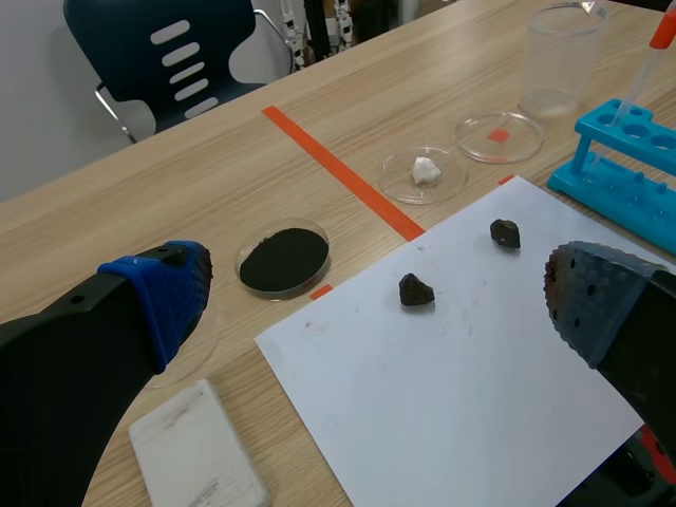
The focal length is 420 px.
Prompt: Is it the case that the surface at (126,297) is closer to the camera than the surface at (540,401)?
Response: Yes.

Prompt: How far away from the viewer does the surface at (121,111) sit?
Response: 41.6 in.

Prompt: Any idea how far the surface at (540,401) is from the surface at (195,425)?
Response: 8.9 in.

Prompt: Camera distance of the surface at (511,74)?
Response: 21.2 in.

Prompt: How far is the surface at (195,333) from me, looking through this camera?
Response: 13.5 in.

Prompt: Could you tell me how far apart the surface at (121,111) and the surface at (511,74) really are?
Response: 37.5 in.

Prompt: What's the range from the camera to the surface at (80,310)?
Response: 2.8 in.

